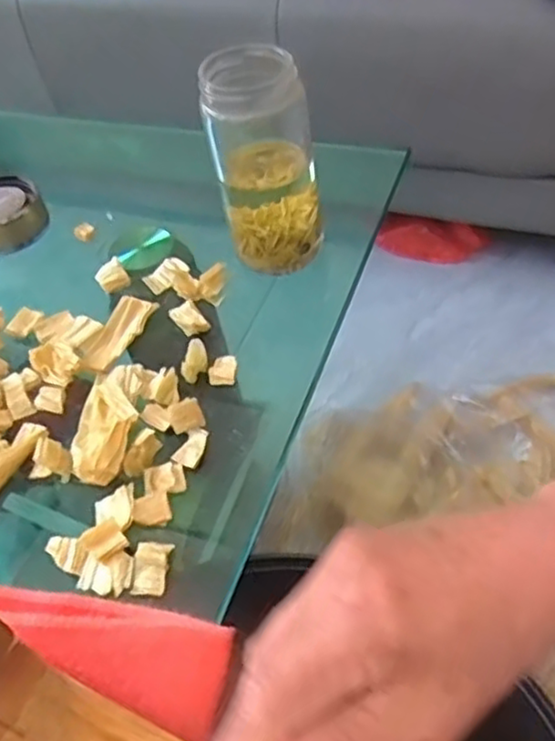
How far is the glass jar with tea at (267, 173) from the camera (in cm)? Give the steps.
Edge pixels: (237, 45), (294, 271)
True size ≈ 16.5 cm
Apparent size = √((294 − 237)² + (271 − 45)²) = 233 px
Focal length ≈ 690 px
Distance = focal length × true size / apparent size = 690 × 16.5 / 233 = 48.9 cm
